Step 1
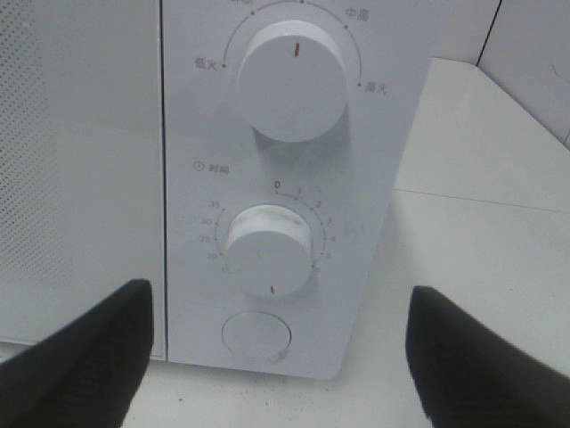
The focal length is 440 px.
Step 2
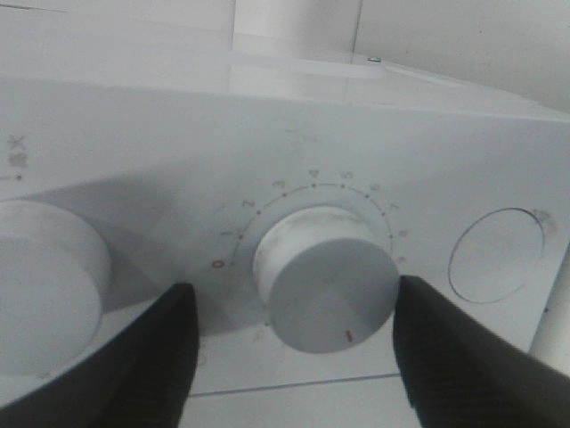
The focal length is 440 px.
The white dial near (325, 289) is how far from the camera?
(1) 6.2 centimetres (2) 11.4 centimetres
2
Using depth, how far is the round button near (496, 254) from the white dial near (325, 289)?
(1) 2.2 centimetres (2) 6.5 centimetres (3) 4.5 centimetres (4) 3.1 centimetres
2
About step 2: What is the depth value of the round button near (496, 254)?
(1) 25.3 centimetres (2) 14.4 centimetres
2
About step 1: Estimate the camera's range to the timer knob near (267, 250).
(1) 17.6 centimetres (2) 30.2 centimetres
1
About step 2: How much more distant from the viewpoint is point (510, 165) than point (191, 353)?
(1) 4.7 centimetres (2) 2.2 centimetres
2
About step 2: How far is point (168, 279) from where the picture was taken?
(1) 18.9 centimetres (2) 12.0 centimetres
2
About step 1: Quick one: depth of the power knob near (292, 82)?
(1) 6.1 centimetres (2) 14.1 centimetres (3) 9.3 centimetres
2
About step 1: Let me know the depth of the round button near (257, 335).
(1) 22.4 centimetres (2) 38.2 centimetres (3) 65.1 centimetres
1
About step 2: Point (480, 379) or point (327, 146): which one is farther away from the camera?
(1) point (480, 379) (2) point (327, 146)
2
